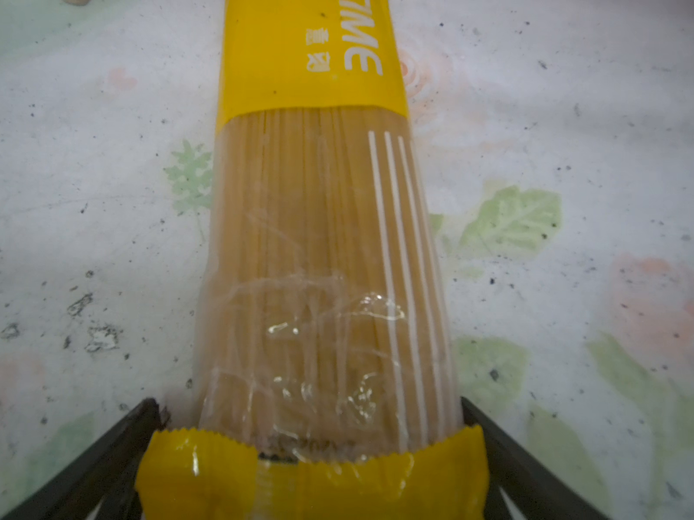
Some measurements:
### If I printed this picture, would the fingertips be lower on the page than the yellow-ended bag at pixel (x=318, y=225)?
yes

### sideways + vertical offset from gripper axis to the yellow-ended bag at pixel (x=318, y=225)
right 5 mm and up 54 mm

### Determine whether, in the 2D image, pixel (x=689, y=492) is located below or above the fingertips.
below

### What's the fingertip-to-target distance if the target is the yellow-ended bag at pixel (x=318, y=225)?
approx 58 mm

